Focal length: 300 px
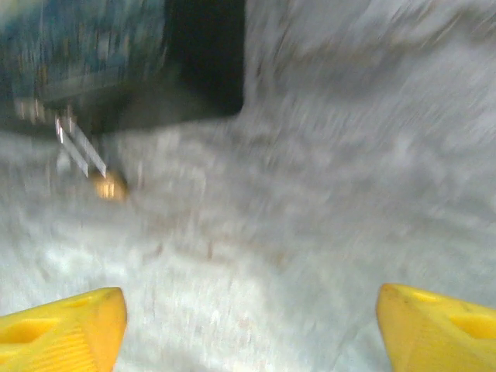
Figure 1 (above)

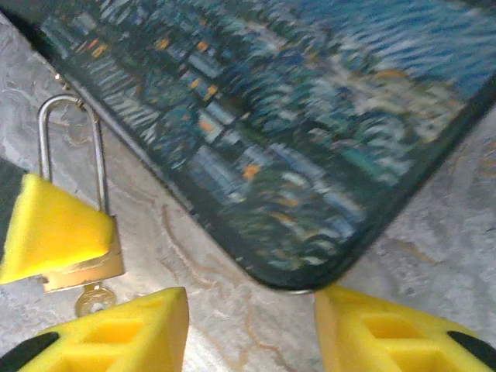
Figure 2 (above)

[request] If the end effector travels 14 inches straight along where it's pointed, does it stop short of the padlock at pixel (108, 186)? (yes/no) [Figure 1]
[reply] No
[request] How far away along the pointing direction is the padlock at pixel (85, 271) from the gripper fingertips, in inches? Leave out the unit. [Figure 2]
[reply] 1.0
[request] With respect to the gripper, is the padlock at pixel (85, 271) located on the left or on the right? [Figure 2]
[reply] left
